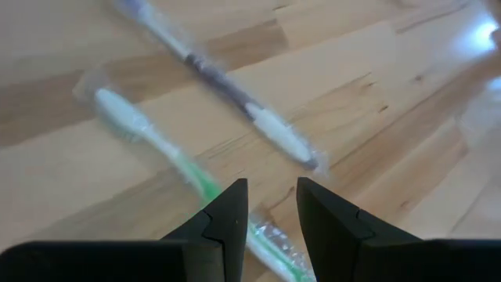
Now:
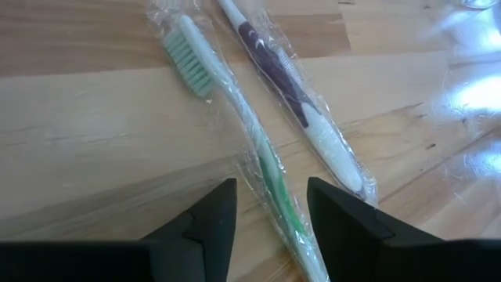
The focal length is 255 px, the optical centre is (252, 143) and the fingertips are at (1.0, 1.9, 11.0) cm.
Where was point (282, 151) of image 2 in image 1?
[237, 143]
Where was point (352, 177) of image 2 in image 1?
[301, 152]
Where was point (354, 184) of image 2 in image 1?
[304, 156]
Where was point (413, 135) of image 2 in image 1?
[364, 102]
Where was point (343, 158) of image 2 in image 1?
[289, 139]
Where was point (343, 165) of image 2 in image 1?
[291, 145]
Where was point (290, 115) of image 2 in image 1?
[238, 113]
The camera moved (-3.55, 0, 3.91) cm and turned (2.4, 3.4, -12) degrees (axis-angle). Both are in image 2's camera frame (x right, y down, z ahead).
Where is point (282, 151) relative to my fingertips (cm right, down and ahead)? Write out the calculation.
In image 1: (237, 143)
Lens distortion: small
Without the rotation = (237, 143) rotated by (-2.4, -3.4, 12) degrees = (221, 149)
Shift in x = 221 − 282 = -61 px
Pixels from centre = 221 − 252 = -31 px
Depth = (focal length × move right − pixels from centre × move ahead) / shift = (255 × (-3.55) − (-31) × 3.91) / (-61) = (-905.25 − (-121.21)) / (-61) = -784.04 / (-61) = 12.9 cm
Right of the camera = (x − centre x) × depth / focal length = (282 − 252) × 12.9 / 255 = 1.5 cm
Down from the camera = (y − centre y) × depth / focal length = (151 − 143) × 12.9 / 255 = 0.4 cm
From the fingertips = (right, down, depth) − fingertips = (1.5, 0.4, 12.9) − (1.0, 1.9, 11.0) = (0.5, -1.5, 1.9) cm
Between the fingers? no
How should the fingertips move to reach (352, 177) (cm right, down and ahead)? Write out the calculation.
In image 1: (301, 152)
Lens distortion: small
Without the rotation = (301, 152) rotated by (-2.4, -3.4, 12) degrees = (282, 171)
Shift in x = 282 − 352 = -70 px
Pixels from centre = 282 − 252 = 30 px
Depth = (focal length × move right − pixels from centre × move ahead) / shift = (255 × (-3.55) − 30 × 3.91) / (-70) = (-905.25 − 117.3) / (-70) = -1022.55 / (-70) = 14.6 cm
Right of the camera = (x − centre x) × depth / focal length = (352 − 252) × 14.6 / 255 = 5.7 cm
Down from the camera = (y − centre y) × depth / focal length = (177 − 143) × 14.6 / 255 = 1.9 cm
From the fingertips = (right, down, depth) − fingertips = (5.7, 1.9, 14.6) − (1.0, 1.9, 11.0) = (4.7, 0.0, 3.6) cm
Between the fingers? no
